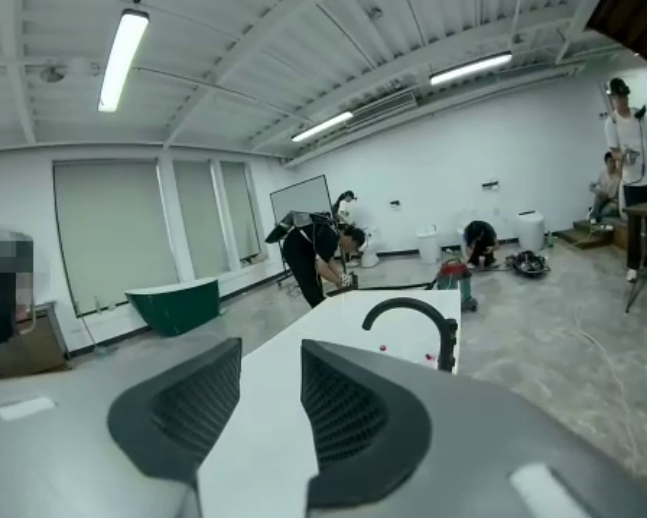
The distance between the camera and the spot at pixel [72, 248] comes out to 169cm.
The camera is separated from the spot at pixel [279, 271] by 480cm.
The distance from the camera to the spot at pixel [454, 302] is 107cm.
Measured in 3D, the distance from the spot at pixel [150, 119] to the spot at pixel [72, 248] is 212cm.
A string stretched from the spot at pixel [279, 271] to the spot at pixel [233, 68] would measure 392cm.
Of the pair the spot at pixel [175, 247] and the spot at pixel [233, 68], the one farther out is the spot at pixel [175, 247].
